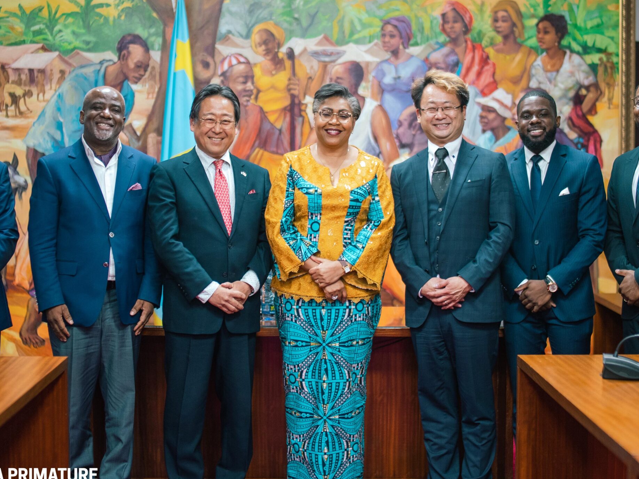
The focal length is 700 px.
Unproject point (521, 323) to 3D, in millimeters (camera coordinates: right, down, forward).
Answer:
(883, 368, 3054)

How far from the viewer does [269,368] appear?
10.8 feet

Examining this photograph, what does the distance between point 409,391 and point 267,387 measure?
0.68 metres

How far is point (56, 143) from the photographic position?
4.57 meters

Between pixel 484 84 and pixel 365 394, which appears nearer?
pixel 365 394

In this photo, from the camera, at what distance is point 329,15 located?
4558 millimetres

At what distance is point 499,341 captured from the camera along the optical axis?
10.7 feet

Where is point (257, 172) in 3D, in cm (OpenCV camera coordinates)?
(-27, -30, 307)

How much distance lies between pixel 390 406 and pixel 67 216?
1.71 meters

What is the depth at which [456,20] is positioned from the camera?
460cm

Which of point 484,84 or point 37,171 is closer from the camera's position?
point 37,171

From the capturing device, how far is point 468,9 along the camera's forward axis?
15.1 feet

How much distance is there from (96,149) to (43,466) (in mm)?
1326

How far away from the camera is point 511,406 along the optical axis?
3122 millimetres

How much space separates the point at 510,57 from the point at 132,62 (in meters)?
2.49

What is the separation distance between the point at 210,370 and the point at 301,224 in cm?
75

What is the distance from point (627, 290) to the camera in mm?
3019

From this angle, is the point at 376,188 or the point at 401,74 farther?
the point at 401,74

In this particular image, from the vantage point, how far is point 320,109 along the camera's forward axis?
2.87 metres

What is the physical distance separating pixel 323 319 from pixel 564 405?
1.09m

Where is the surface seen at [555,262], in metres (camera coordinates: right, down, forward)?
(1.03, 0.10, 3.05)
